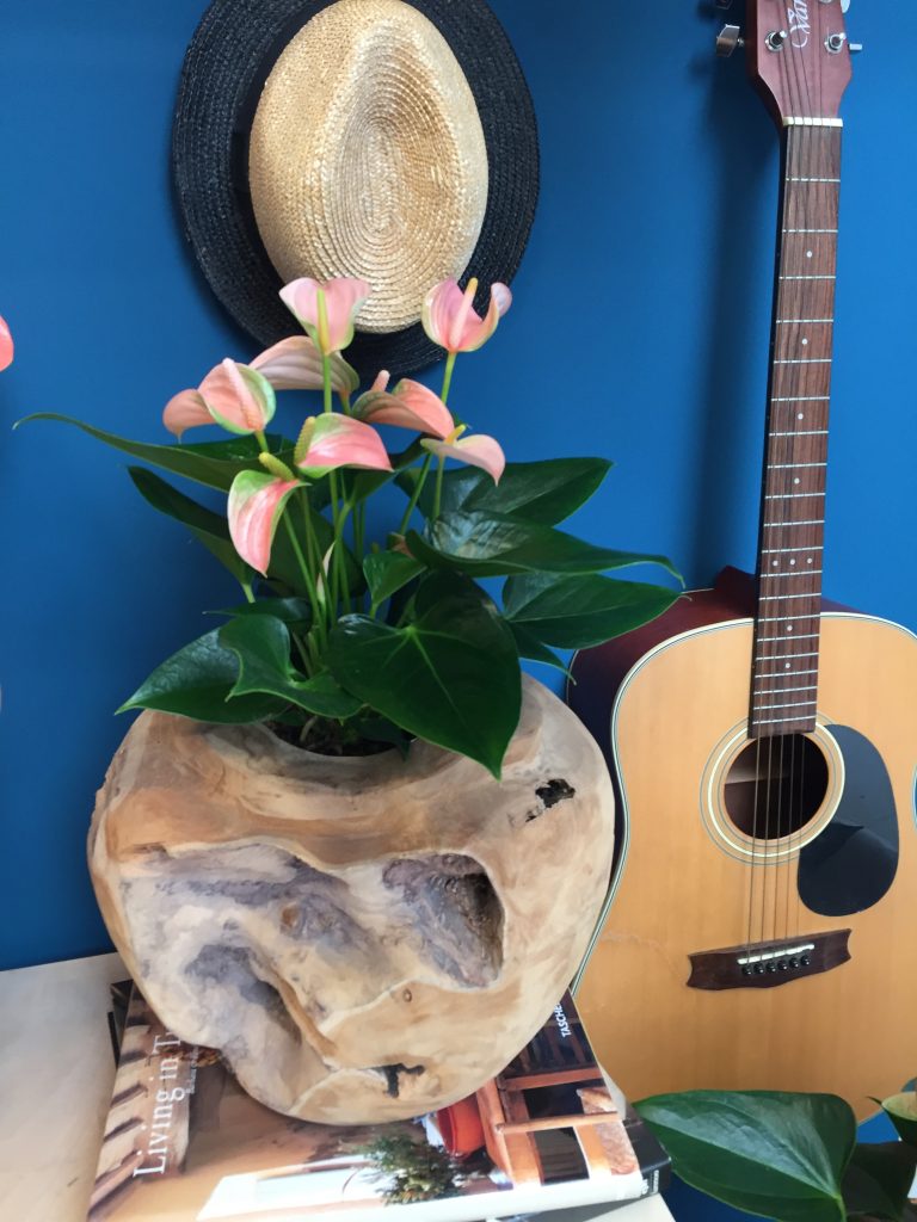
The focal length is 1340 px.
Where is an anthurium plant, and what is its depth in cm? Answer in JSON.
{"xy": [393, 587], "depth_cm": 78.3}
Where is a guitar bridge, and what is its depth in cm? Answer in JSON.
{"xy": [769, 962], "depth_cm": 116.7}
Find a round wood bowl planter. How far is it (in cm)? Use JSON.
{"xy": [354, 902], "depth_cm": 77.7}
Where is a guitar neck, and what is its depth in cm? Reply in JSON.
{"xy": [798, 436], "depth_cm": 110.3}
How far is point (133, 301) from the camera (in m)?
1.01
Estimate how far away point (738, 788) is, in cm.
121.4
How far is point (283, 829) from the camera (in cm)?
77.5
